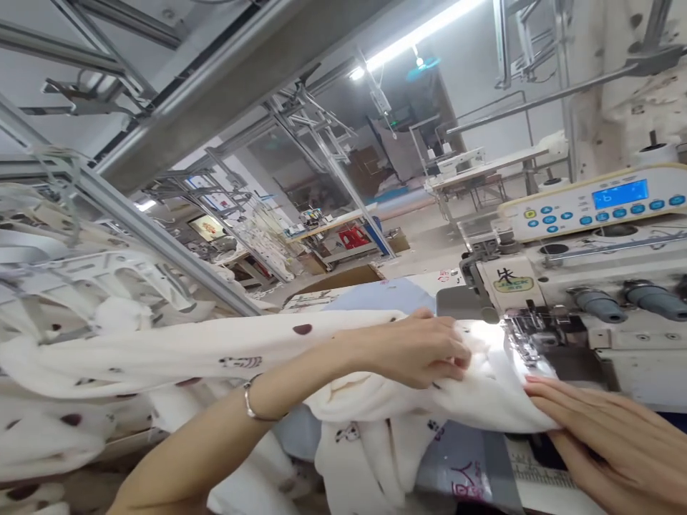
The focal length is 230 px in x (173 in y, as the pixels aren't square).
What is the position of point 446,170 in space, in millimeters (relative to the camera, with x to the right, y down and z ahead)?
(998, -1111, 2081)

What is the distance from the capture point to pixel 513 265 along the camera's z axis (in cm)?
20.1

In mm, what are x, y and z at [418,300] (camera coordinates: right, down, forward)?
(206, 155, 593)

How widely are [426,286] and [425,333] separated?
1.515 feet

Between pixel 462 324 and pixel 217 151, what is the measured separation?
3.012 meters

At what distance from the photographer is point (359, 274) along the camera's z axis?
1259 mm

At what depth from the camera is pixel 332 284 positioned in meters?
1.239

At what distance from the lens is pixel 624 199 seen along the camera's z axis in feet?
0.641

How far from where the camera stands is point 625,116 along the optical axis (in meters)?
0.585

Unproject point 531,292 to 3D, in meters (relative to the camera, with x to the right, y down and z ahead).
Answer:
(0.181, 0.044, 0.200)

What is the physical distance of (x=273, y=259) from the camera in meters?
3.196

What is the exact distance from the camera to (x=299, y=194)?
313.64 inches

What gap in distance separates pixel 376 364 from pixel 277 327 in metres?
0.216

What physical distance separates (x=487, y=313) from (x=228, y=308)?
77.0 centimetres

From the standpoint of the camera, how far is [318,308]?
29.73 inches

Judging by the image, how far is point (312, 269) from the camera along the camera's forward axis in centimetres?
296.4

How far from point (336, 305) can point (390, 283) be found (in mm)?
193

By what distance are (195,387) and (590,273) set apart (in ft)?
1.728
